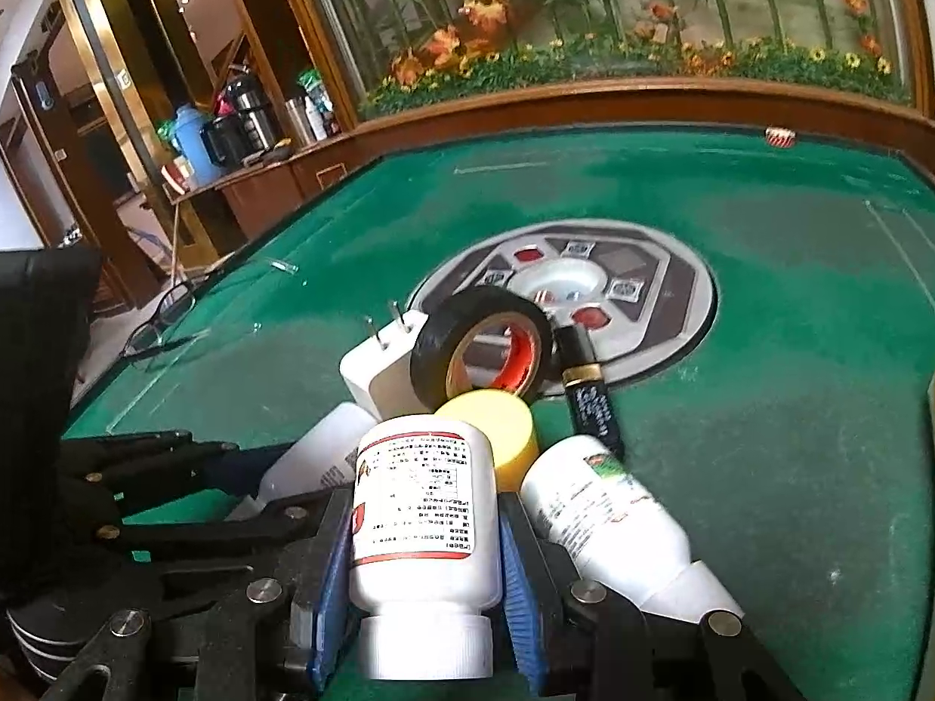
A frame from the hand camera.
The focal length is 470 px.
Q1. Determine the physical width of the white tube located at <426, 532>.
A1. 0.032 meters

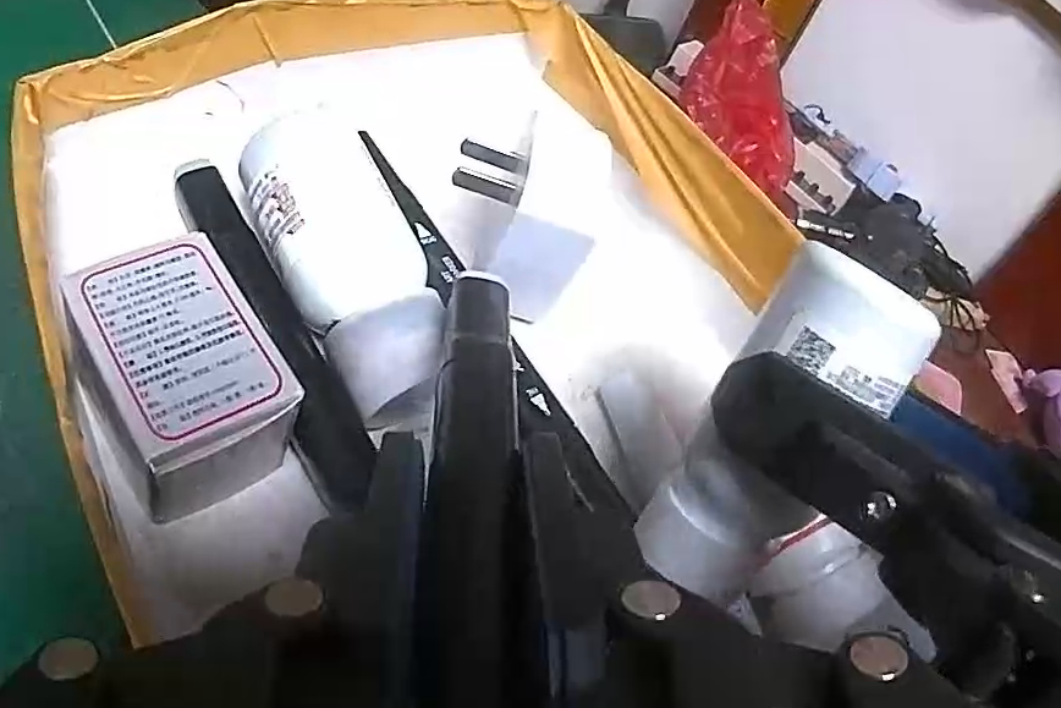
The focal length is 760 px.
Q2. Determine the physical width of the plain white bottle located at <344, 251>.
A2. 0.033 meters

